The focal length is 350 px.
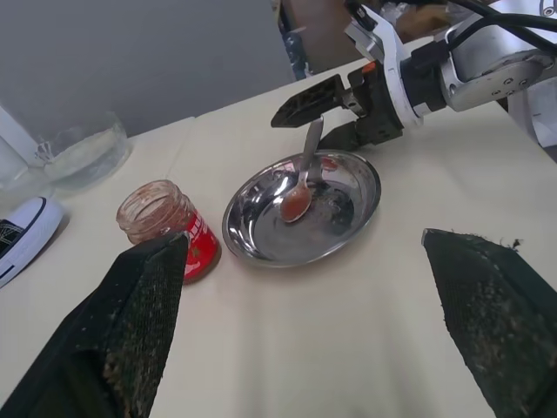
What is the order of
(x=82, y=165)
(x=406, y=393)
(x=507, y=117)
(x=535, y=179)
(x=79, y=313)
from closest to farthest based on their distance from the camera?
1. (x=79, y=313)
2. (x=406, y=393)
3. (x=535, y=179)
4. (x=507, y=117)
5. (x=82, y=165)

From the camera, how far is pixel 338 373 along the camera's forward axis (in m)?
0.203

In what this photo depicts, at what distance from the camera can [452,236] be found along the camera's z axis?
0.086m

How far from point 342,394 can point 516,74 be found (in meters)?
0.237

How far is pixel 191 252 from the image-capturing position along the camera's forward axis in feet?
0.925

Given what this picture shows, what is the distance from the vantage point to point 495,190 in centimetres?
25.9

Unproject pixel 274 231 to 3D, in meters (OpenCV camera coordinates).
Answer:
(-0.004, 0.016, 0.306)

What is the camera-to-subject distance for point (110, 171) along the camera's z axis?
1.808ft

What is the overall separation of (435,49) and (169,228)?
24.0 centimetres

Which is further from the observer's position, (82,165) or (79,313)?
(82,165)

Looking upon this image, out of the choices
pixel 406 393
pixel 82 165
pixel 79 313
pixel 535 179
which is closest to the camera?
pixel 79 313

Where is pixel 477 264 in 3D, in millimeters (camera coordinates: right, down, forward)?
(43, 11, 74)

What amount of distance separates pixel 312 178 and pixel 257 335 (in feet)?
0.506

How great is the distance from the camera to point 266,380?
21.7cm

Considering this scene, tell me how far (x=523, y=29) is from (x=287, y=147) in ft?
0.817

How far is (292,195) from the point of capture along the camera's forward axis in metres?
0.324

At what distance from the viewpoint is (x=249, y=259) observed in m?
0.272

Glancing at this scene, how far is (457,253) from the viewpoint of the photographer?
0.269ft

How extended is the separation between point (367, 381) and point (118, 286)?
172 millimetres

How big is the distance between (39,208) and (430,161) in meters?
0.473

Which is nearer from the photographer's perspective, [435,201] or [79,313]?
[79,313]

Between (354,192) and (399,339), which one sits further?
(354,192)

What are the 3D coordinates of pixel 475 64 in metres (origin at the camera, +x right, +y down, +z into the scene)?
(0.137, -0.103, 0.237)
